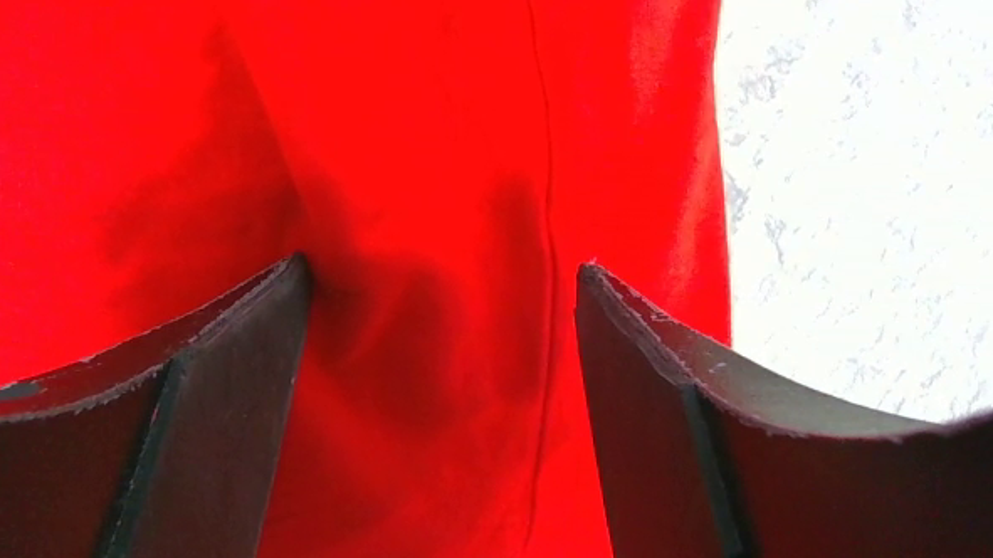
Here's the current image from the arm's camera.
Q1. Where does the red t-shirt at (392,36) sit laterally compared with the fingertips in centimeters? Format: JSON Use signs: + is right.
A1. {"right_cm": -1.2}

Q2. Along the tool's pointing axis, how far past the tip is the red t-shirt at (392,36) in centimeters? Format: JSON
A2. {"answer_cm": 4.6}

